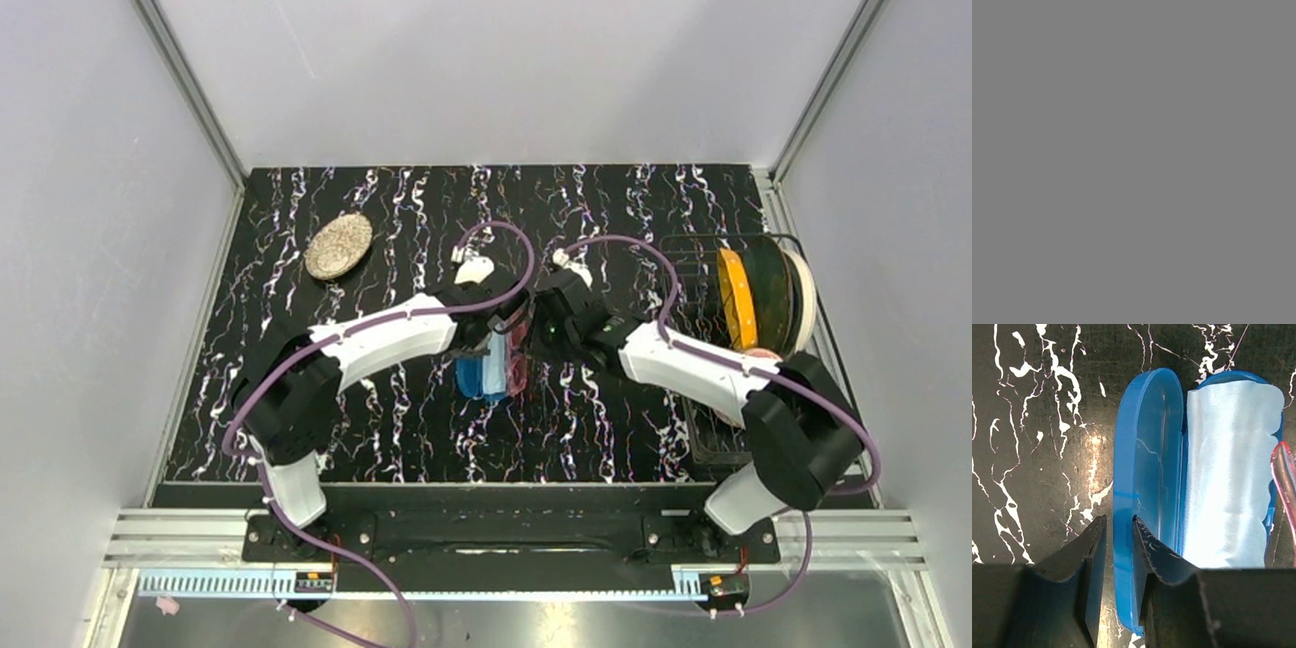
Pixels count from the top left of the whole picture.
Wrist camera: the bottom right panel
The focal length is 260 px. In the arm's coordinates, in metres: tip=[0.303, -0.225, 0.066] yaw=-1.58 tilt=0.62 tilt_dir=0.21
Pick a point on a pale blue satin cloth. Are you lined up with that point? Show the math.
Pale blue satin cloth: at (1229, 479)
Going straight down, the gripper lands at: (1118, 522)
Gap right in the image: about 0.063 m
Gap up in the image: about 0.023 m
Image right, in the arm's axes = (cos(yaw), sin(yaw)) = (cos(-1.58), sin(-1.58)) = (-0.009, -1.000)
Image up, in the arm's axes = (-sin(yaw), cos(yaw)) = (1.000, -0.009)
Move = gap right * image right + gap up * image up = 0.063 * (-0.009, -1.000) + 0.023 * (1.000, -0.009) = (0.022, -0.063) m
Target = tip + move = (0.303, -0.225) + (0.022, -0.063) = (0.325, -0.288) m
Length of the move = sqrt(0.022^2 + (-0.063)^2) = 0.067 m
Lined up (within 0.02 m)? 0.067 >= 0.02, so no
